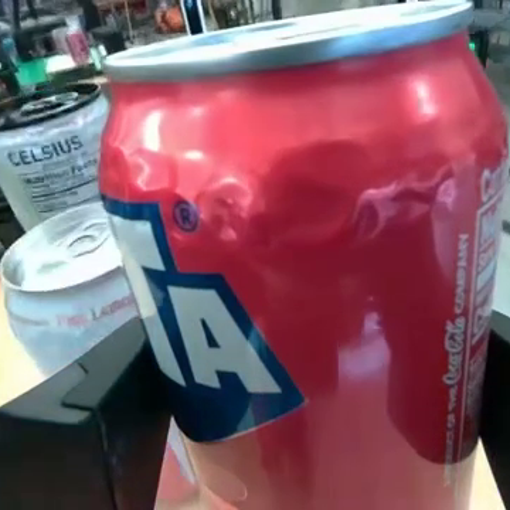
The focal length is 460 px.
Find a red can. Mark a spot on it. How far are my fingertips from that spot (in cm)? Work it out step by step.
Where the fingertips would meet: pixel (318, 334), depth: about 10.9 cm
Red can: pixel (313, 241), depth: about 6.0 cm
Forward = object depth - fingertip depth = 6.0 - 10.9 = -4.9 cm
Right of the fingertips: about -0.5 cm
Down from the fingertips: about -2.0 cm
Total distance = sqrt(forward^2 + right^2 + down^2) = sqrt((-4.9)^2 + (-0.5)^2 + (-2.0)^2) = 5.3 cm
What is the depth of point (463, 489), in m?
0.092
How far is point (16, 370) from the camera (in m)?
0.529
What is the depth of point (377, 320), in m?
0.066
